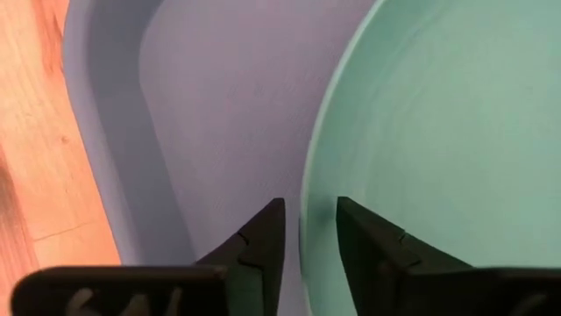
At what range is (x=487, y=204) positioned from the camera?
0.348 feet

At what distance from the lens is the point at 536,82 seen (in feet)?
0.335

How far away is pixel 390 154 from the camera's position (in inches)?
4.17

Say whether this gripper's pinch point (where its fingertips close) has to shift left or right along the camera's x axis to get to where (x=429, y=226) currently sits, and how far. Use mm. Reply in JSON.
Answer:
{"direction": "right", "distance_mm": 46}

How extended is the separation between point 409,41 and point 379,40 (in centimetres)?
1.3

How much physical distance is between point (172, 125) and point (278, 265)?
0.080m

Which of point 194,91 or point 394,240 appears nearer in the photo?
point 394,240

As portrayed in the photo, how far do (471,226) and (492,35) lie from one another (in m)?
0.070

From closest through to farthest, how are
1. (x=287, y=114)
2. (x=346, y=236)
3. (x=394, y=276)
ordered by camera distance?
(x=394, y=276), (x=346, y=236), (x=287, y=114)

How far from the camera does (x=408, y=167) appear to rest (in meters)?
0.106

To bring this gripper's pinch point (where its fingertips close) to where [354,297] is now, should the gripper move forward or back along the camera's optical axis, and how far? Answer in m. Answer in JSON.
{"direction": "back", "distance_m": 0.023}

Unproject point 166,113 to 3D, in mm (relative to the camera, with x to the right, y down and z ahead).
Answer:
(-51, -21, 126)

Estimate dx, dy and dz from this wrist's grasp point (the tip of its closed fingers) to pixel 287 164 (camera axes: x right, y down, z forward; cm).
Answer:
(-0.8, -1.6, 1.1)

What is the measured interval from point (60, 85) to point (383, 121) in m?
0.149

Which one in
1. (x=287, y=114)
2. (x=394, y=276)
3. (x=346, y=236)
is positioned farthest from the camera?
(x=287, y=114)

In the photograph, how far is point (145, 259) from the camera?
0.108 m

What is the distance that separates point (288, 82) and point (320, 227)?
6.2 cm

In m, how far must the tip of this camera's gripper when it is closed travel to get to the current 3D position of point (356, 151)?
0.028

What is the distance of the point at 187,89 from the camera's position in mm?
124

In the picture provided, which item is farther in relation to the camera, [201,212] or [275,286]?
[201,212]

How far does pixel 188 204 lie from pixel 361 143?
7.8cm

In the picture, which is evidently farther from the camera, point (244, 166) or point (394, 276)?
point (244, 166)

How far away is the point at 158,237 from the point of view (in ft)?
0.377

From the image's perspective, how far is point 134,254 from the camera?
0.105 meters

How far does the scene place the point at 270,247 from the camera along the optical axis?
0.067 meters

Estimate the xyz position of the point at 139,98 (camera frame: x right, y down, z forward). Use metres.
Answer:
(-0.063, -0.027, 0.125)

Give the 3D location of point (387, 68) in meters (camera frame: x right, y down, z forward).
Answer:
(0.037, -0.033, 0.100)
